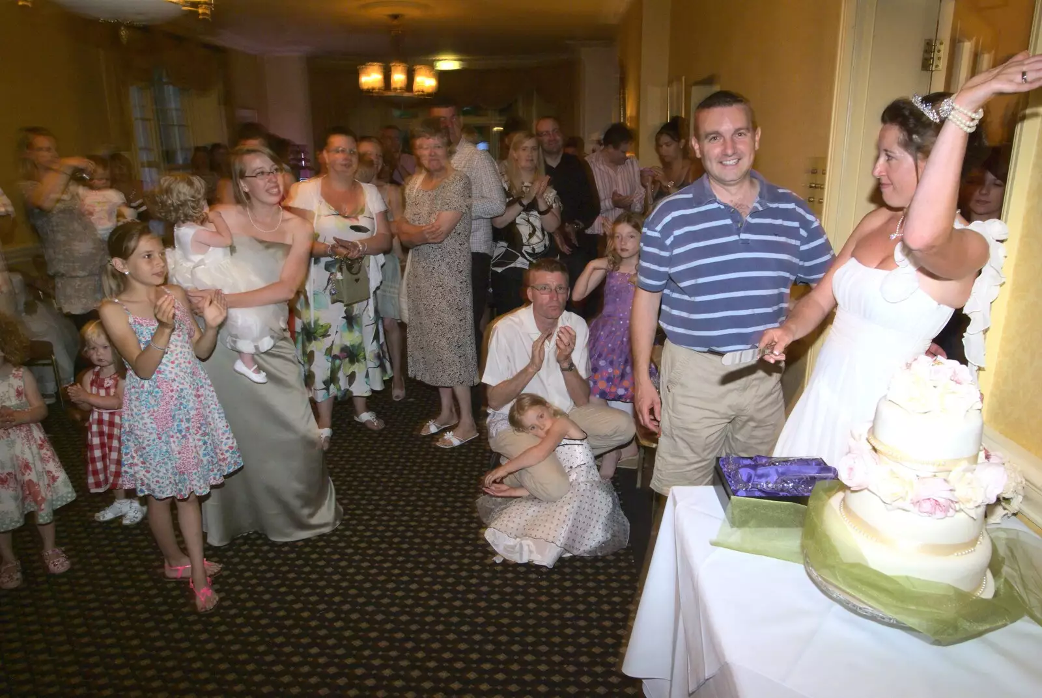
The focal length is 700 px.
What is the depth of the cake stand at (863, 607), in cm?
108.8
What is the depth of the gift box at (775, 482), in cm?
141.0
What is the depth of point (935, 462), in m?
1.046
